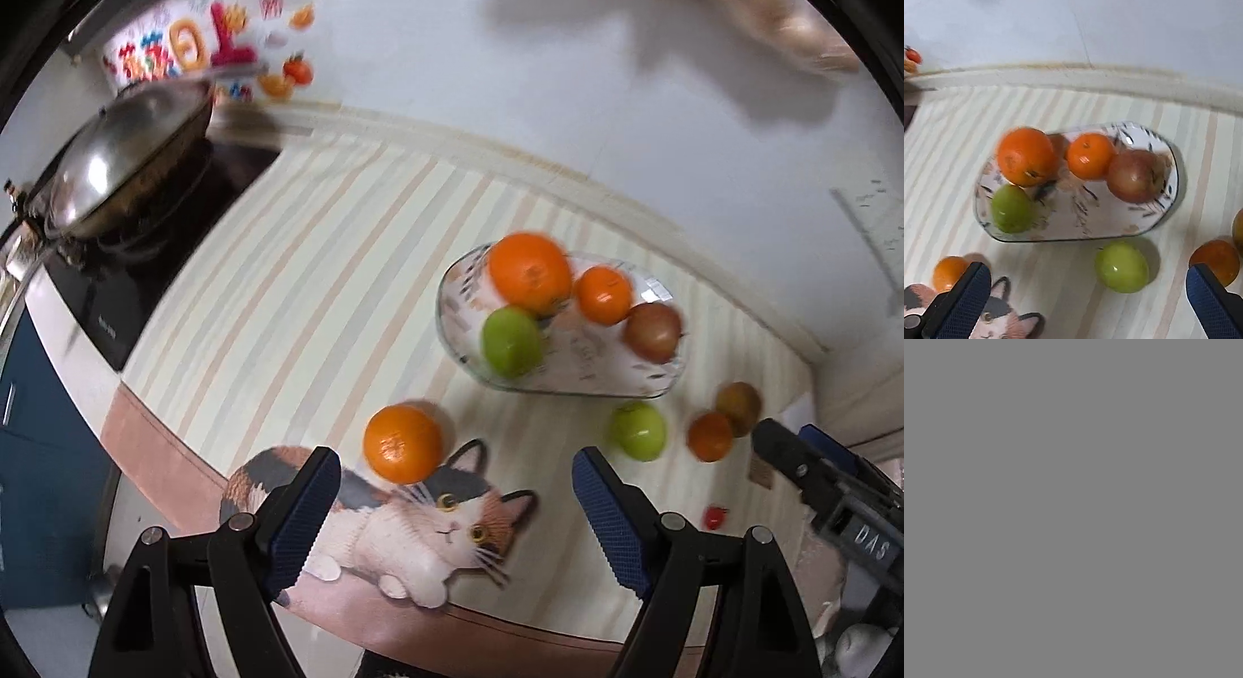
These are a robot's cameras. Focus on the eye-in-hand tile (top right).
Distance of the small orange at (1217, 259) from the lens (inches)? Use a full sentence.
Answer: From the viewpoint of this photo, the small orange at (1217, 259) is 9.5 inches away.
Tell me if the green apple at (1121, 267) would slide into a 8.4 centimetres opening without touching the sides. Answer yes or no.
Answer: Yes
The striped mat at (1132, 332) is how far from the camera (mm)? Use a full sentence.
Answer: Seen from the camera, the striped mat at (1132, 332) lies at a depth of 273 millimetres.
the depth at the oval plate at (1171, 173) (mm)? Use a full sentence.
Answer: The z-distance from the camera to the oval plate at (1171, 173) is 315 millimetres.
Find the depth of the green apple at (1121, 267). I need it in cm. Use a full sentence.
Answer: The green apple at (1121, 267) has a depth from the camera of 26.6 centimetres.
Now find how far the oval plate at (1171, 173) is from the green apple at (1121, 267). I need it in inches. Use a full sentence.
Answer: In the real scene, the green apple at (1121, 267) and the oval plate at (1171, 173) are separated by 5.1 inches, point to point.
